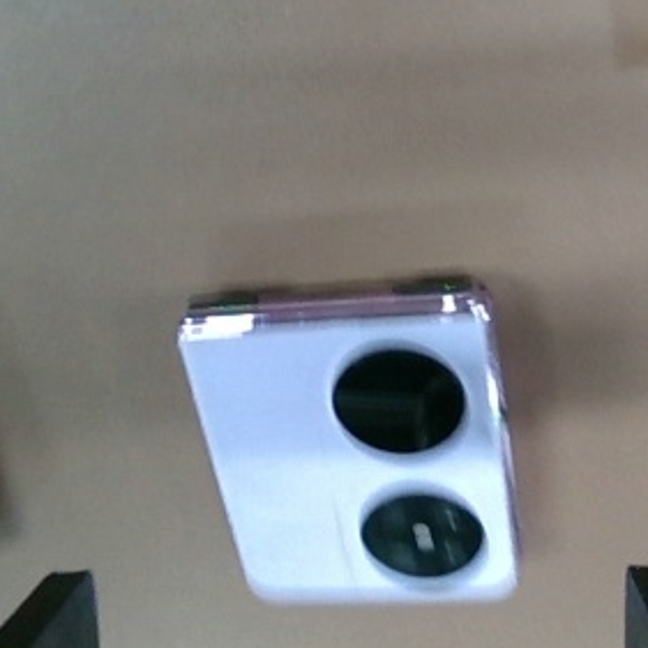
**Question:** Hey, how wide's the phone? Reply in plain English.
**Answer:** Looks like 74 millimetres.

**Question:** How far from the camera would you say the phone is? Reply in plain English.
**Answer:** Approximately 207 millimetres.

